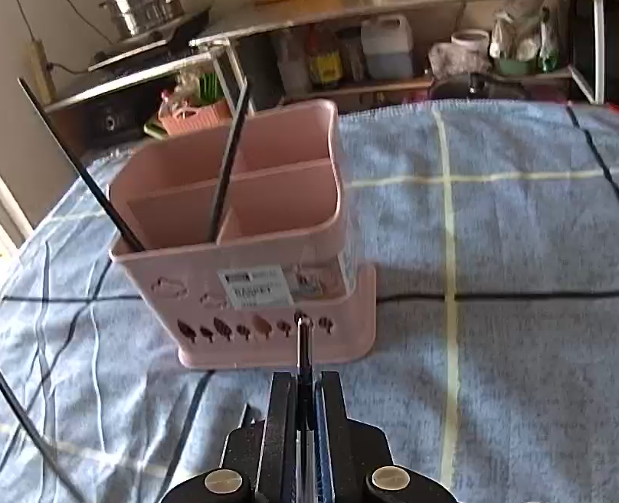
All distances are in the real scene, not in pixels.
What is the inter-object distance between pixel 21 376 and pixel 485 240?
1.397ft

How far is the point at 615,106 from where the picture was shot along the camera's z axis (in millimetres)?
1148

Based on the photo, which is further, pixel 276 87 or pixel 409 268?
pixel 276 87

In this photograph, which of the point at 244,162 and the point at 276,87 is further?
the point at 276,87

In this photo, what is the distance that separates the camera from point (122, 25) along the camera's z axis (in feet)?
4.396

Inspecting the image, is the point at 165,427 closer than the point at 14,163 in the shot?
Yes

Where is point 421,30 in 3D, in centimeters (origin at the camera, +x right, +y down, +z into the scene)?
(38.3, -75.5, 145.1)

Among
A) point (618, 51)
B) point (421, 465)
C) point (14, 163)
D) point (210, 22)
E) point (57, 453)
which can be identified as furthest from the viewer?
point (210, 22)

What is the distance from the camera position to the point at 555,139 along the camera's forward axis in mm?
442

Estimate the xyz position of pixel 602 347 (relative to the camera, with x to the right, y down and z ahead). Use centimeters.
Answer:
(18.7, 5.9, 25.3)

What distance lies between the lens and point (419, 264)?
357 millimetres

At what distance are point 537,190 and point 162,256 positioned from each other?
32.3 centimetres

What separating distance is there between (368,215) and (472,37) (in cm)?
129.3

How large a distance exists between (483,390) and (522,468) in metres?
0.056

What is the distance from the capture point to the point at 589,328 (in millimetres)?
268

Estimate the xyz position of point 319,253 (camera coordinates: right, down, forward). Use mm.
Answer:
(6, 1, 256)

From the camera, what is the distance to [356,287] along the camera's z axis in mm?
290

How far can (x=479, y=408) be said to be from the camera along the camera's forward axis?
0.822 ft

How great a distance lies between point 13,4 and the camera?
1230mm

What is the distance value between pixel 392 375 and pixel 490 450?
0.265 ft

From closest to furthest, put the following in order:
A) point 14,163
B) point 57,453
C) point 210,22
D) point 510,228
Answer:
point 57,453 → point 510,228 → point 14,163 → point 210,22

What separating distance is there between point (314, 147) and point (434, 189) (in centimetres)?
16.7

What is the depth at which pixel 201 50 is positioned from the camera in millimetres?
1231
